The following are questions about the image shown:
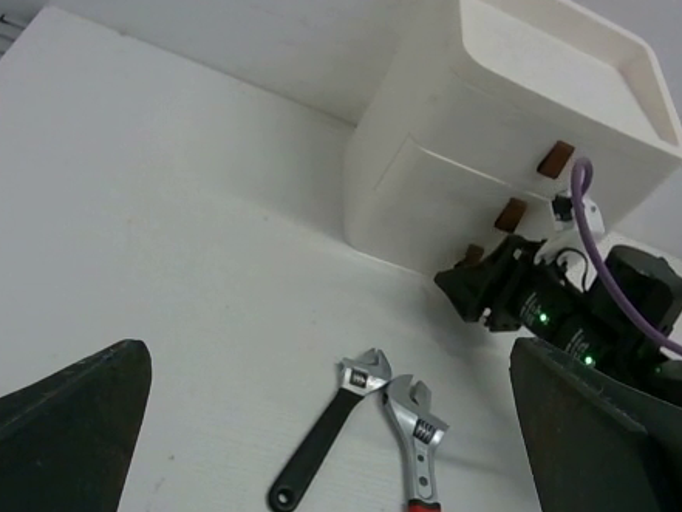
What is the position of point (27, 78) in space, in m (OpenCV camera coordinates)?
(-0.325, -0.183, 0.635)

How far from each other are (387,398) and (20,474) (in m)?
0.47

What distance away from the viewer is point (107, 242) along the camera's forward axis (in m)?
0.54

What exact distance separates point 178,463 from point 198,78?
0.49 metres

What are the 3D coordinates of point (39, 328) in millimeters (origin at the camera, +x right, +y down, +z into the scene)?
(-229, 55, 458)

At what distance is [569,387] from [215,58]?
2.469 feet

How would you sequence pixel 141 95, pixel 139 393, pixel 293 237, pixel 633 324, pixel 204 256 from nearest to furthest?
1. pixel 139 393
2. pixel 633 324
3. pixel 204 256
4. pixel 293 237
5. pixel 141 95

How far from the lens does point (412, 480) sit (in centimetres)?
49.2

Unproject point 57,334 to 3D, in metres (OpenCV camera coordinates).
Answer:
(-0.216, 0.060, 0.461)

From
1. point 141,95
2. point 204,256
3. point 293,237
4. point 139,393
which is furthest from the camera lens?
point 141,95

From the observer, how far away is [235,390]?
490 mm

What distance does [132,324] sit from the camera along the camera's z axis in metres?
0.49

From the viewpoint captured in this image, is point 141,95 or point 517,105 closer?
point 517,105

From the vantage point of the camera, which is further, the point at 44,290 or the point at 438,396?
the point at 438,396

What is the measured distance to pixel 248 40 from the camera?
762 mm

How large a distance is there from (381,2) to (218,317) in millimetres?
432

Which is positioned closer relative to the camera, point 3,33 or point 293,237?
point 293,237

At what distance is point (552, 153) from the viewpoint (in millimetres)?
565

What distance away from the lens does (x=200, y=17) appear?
744 mm

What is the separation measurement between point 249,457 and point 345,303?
19.7 centimetres

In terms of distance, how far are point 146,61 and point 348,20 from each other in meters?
0.25

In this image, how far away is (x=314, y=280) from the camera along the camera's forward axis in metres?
0.61

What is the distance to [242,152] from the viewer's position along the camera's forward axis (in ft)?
2.28
